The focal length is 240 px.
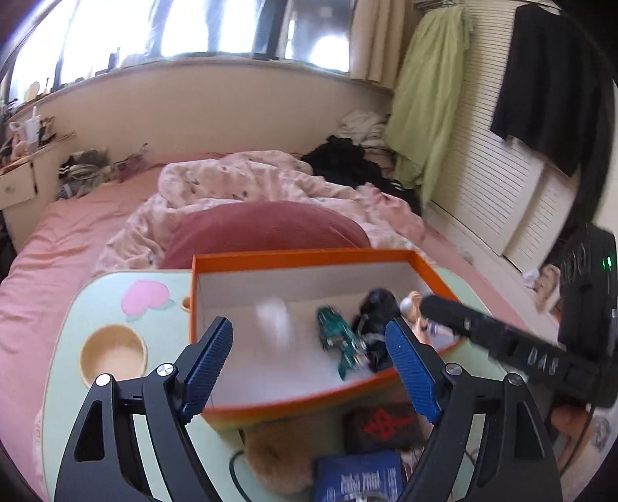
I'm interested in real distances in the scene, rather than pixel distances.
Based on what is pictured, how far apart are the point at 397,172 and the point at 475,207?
0.439m

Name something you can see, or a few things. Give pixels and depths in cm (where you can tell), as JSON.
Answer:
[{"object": "furry brown toy", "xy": [278, 458]}, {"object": "pink quilt", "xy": [247, 185], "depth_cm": 56.1}, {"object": "blue card pack", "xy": [359, 479]}, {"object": "green toy car", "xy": [339, 340], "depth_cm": 19.8}, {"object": "orange box", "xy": [304, 257], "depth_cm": 21.1}, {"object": "pale green lap table", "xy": [70, 321]}]

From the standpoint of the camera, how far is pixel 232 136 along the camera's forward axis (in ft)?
3.281

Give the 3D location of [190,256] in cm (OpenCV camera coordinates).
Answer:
(-14.4, -0.3, 26.5)

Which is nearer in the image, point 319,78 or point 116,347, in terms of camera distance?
point 116,347

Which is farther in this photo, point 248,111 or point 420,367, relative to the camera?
point 248,111

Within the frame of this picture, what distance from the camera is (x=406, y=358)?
0.276 feet

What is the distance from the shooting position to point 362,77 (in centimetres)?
86.4

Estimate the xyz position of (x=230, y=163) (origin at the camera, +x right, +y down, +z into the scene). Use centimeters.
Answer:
(-22.2, -27.2, 61.9)

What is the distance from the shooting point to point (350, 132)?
43.94 inches

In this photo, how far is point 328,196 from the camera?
72.3 cm

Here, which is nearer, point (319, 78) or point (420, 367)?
point (420, 367)

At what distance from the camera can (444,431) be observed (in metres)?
0.043

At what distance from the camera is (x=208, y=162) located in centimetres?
55.3

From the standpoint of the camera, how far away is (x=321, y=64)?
91.1 centimetres

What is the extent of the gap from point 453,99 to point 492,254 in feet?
2.259

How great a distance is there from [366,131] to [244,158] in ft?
2.427

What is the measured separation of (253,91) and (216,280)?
3.543 ft
